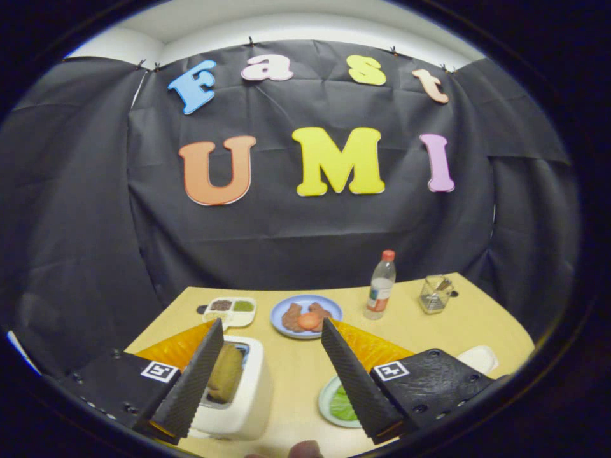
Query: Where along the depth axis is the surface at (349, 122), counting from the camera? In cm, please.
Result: 73.8
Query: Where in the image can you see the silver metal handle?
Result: No silver metal handle in this image.
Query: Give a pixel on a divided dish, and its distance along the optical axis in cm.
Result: (230, 310), 56.7 cm
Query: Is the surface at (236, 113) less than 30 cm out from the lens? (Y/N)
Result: N.
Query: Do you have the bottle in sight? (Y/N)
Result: Y.
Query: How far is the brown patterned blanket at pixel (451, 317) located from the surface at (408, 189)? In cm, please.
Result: Not in view.
